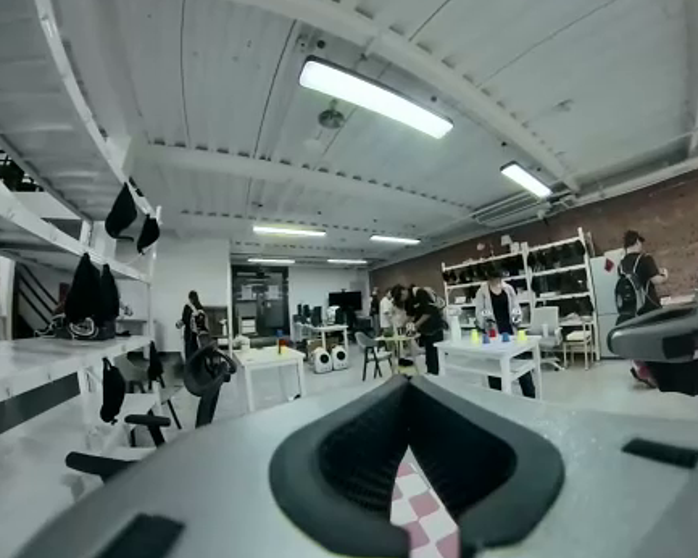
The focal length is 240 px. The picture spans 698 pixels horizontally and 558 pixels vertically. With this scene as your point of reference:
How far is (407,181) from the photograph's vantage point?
3.187 m

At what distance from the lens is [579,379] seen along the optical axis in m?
2.018

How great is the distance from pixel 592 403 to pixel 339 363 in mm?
3823

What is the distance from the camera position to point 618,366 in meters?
1.894

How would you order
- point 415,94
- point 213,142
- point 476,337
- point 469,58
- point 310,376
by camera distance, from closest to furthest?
point 469,58 < point 415,94 < point 476,337 < point 213,142 < point 310,376

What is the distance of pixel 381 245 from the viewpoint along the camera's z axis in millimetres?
5327

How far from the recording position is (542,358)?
2.875 m

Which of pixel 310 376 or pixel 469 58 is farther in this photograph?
pixel 310 376

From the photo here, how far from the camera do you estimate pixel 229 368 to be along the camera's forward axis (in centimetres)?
98.9

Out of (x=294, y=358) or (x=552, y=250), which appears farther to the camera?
(x=552, y=250)

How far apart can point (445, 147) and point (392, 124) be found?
0.727 metres

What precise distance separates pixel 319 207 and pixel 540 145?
134.03 inches

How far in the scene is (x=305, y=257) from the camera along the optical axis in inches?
210.51

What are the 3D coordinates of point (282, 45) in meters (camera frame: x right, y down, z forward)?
(-0.527, -1.525, 1.238)

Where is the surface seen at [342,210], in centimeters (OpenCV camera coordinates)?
(-13.5, -121.2, 424.7)

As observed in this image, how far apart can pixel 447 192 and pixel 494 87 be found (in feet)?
6.984

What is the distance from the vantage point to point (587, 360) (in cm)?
222.3
